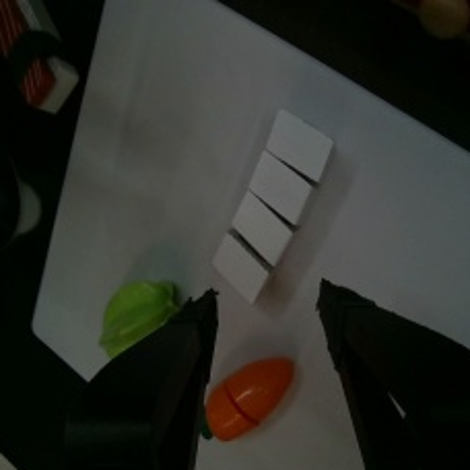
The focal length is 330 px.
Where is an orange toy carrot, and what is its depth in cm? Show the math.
Position in the image: (252, 396)
Edges: (208, 424), (293, 367)
Apparent span = sqrt((293 - 208)^2 + (424 - 367)^2) = 102 px
True span: about 7.3 cm
Depth = focal length * true span / apparent span = 330 * 7.3 / 102 = 23.6 cm
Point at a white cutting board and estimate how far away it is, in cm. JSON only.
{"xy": [423, 227], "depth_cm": 21.5}
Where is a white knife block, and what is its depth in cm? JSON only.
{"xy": [275, 203], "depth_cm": 20.4}
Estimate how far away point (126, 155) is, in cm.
27.6
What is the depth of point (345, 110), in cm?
22.1
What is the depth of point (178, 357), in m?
0.091
